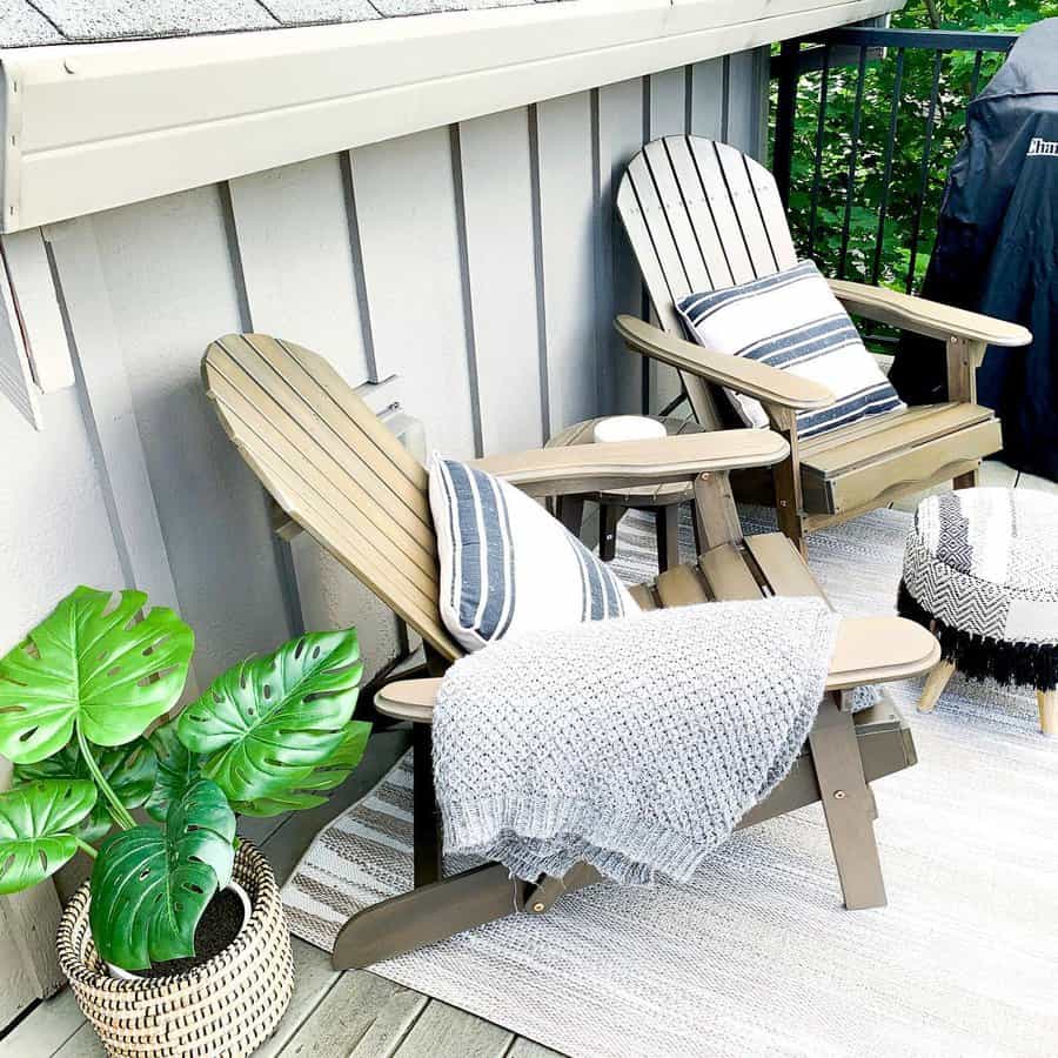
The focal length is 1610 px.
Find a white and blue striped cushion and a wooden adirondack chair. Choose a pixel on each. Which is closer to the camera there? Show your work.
White and blue striped cushion: at (794, 343), depth: about 287.2 cm
Wooden adirondack chair: at (402, 570), depth: about 197.2 cm
Depths: 197.2 < 287.2
Closer to the camera: wooden adirondack chair
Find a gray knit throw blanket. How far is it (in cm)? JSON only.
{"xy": [627, 736], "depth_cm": 181.1}
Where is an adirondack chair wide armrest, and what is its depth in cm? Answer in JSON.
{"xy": [845, 664], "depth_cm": 183.0}
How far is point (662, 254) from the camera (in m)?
2.893
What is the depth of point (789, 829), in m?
2.254
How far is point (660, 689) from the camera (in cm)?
180.0
